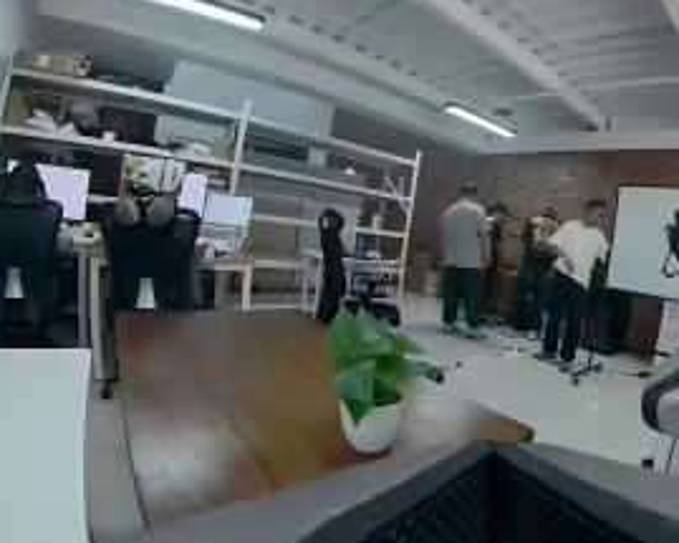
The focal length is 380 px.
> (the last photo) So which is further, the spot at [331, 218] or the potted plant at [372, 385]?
spot at [331, 218]
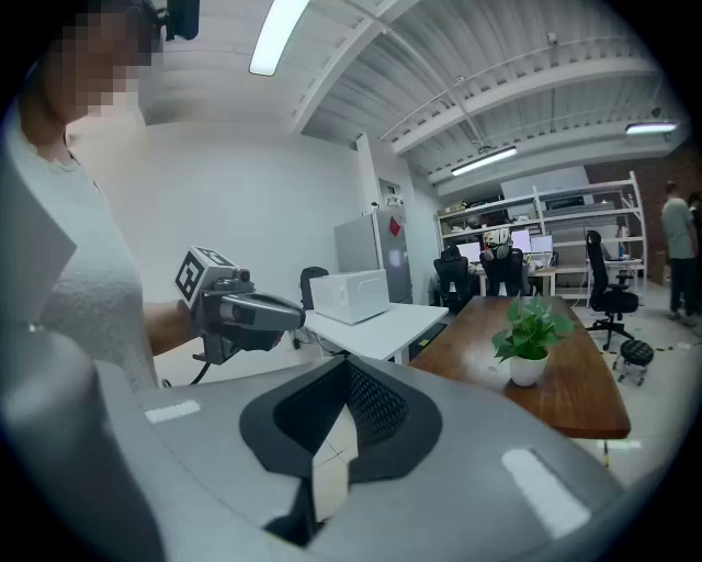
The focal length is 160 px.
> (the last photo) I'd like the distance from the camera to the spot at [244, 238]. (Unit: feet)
4.2
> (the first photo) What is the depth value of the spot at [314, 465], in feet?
1.8
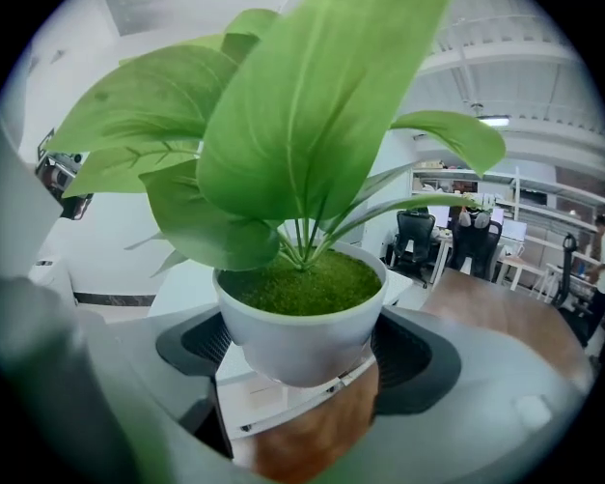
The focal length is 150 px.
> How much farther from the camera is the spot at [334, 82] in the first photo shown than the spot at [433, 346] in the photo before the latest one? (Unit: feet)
11.7
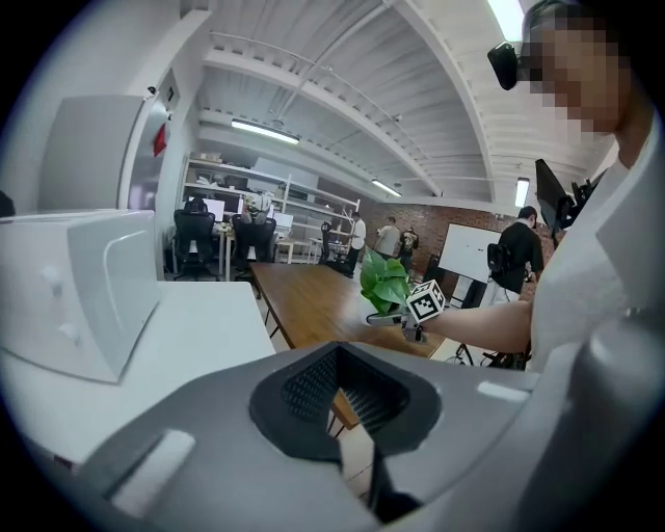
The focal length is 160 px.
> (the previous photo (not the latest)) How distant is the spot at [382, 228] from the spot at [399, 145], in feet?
5.4
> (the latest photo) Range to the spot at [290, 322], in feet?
1.5
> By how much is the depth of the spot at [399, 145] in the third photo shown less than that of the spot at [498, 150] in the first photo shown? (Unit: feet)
9.0
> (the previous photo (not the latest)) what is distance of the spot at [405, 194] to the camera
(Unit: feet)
8.0
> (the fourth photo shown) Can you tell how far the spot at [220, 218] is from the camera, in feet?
7.3
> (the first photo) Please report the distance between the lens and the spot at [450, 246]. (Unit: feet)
12.7
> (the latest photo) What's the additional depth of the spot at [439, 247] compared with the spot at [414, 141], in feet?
5.5
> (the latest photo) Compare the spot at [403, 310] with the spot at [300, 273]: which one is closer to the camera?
spot at [403, 310]
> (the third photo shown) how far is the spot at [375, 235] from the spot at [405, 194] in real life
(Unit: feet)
4.7
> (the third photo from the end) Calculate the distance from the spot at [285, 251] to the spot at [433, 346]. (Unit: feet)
4.5
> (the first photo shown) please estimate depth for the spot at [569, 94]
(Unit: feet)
10.5
